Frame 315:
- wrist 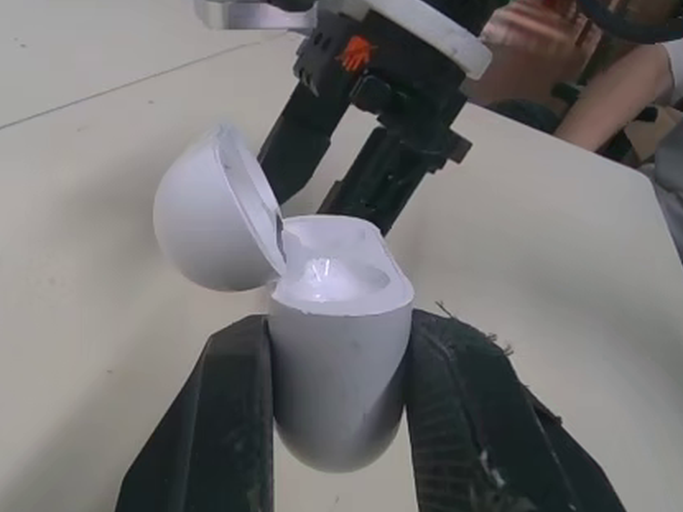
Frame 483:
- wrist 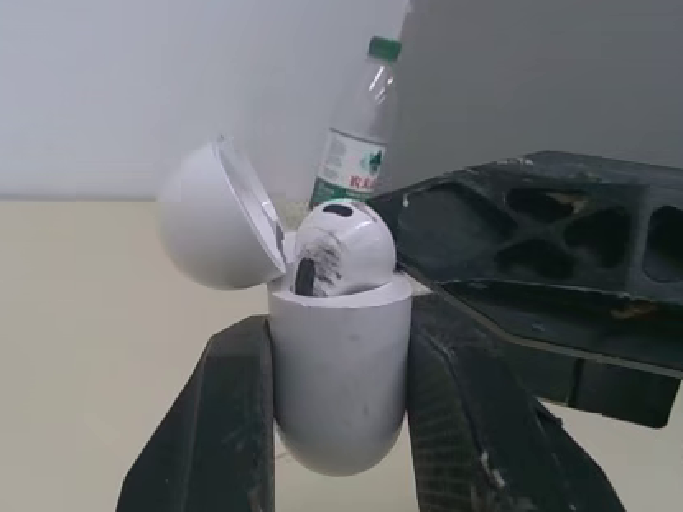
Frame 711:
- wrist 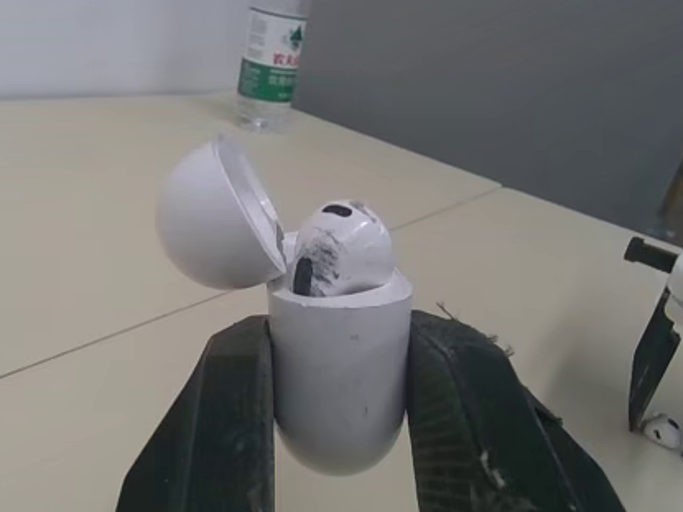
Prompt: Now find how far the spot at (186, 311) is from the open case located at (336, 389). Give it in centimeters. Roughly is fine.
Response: 26 cm

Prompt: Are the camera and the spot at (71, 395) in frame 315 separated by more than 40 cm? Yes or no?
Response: No

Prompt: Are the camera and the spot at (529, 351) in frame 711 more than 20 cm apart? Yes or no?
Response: Yes

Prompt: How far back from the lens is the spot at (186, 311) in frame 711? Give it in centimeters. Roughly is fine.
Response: 33 cm

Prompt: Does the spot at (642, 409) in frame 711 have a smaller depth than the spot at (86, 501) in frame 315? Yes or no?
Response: No

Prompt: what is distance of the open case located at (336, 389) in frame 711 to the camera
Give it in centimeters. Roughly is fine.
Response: 8 cm

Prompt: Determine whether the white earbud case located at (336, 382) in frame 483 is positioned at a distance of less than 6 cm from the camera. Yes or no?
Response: No

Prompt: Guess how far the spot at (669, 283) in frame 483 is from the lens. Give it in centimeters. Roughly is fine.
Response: 8 cm

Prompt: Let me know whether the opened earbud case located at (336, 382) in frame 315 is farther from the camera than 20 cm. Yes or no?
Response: No

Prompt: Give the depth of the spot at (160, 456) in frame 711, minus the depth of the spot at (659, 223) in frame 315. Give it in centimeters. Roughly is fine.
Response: -51 cm

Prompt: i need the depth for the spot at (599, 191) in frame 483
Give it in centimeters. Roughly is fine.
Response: 8 cm

